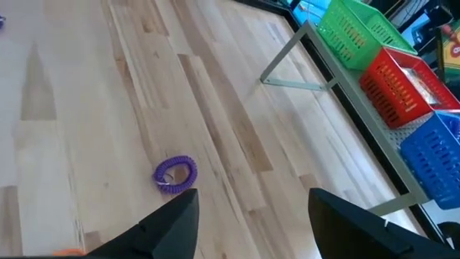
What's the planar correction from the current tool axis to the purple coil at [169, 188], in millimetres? 83 millimeters to the left, then 90 millimeters down
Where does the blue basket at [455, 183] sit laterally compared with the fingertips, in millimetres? 231 millimeters to the right
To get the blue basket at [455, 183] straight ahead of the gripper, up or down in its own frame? Down
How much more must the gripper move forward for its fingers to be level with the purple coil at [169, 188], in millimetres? Approximately 172 millimeters
